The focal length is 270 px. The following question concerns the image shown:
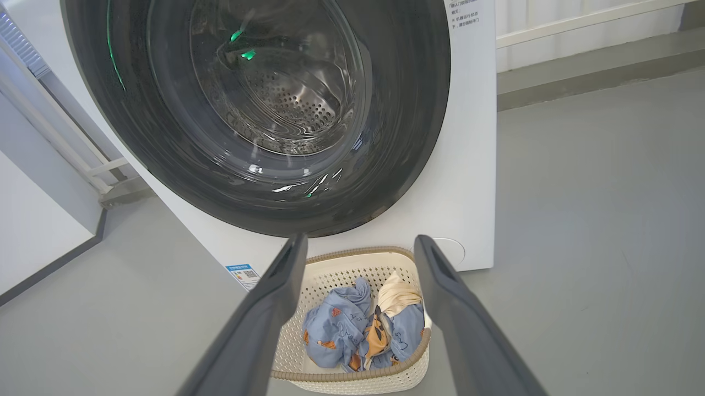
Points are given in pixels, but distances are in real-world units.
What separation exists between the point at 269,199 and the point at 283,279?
38.3 centimetres

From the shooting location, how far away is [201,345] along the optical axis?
0.622 metres

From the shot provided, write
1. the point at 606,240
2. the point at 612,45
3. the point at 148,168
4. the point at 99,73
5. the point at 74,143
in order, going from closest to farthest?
the point at 99,73
the point at 148,168
the point at 606,240
the point at 612,45
the point at 74,143

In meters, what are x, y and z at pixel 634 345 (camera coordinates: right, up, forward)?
(0.412, -0.212, 0.372)

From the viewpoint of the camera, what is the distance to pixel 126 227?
1364 millimetres

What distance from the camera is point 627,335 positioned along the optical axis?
1.261ft

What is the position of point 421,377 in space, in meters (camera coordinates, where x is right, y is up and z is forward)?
(0.102, -0.260, 0.393)

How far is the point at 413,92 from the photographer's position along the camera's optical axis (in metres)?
0.304

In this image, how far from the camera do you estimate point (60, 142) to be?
1.475 meters

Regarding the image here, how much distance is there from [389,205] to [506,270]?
1.030 ft

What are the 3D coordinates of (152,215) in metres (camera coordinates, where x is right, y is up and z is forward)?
(-1.005, -0.084, 1.360)

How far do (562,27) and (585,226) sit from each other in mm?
822

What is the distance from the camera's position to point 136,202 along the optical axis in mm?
1623

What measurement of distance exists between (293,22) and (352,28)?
9.0 cm

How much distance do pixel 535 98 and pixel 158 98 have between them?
1153 mm

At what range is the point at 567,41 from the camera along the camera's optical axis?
1046 mm

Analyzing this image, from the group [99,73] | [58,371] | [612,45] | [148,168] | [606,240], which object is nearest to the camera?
[99,73]

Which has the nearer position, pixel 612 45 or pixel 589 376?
pixel 589 376

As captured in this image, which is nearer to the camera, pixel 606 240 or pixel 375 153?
pixel 375 153

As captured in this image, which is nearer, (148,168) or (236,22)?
(236,22)

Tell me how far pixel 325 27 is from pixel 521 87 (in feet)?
3.106

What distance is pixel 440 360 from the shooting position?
17.54 inches

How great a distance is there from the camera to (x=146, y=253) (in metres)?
1.067
